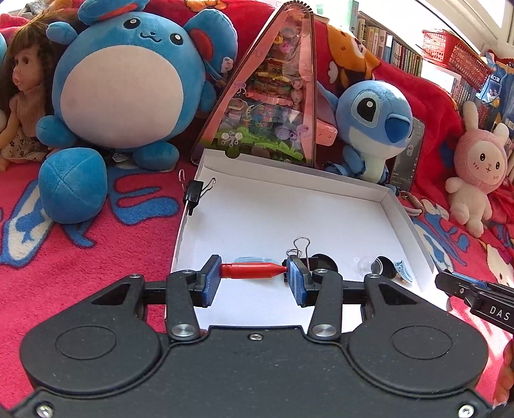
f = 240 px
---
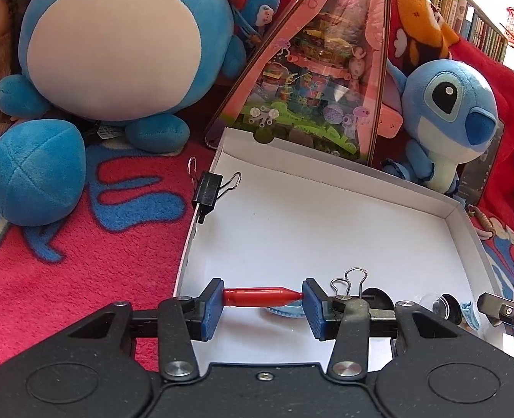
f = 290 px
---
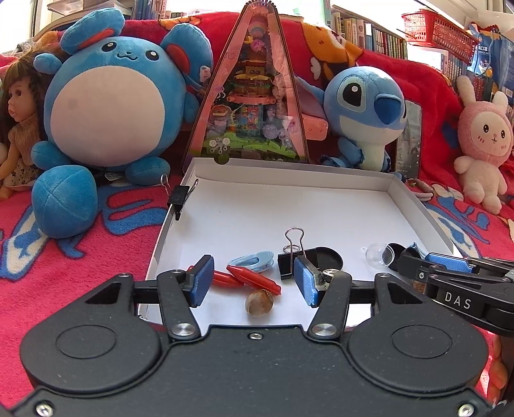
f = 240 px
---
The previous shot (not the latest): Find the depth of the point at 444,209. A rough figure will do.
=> 31 centimeters
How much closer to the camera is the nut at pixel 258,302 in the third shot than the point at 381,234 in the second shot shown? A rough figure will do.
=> 11 centimeters
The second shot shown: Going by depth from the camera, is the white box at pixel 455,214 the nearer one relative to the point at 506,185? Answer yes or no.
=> Yes
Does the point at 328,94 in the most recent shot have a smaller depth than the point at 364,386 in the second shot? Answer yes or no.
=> No
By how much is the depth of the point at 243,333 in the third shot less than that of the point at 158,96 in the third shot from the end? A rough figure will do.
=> 17 centimeters
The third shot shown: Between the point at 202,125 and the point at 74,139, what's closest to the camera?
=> The point at 74,139
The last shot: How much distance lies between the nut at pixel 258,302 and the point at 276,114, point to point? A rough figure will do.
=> 24 centimeters
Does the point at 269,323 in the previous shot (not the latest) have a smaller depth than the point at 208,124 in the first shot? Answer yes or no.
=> Yes
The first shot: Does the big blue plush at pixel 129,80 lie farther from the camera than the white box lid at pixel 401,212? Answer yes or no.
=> No
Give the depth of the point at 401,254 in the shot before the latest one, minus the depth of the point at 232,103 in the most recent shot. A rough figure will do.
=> -5 centimeters
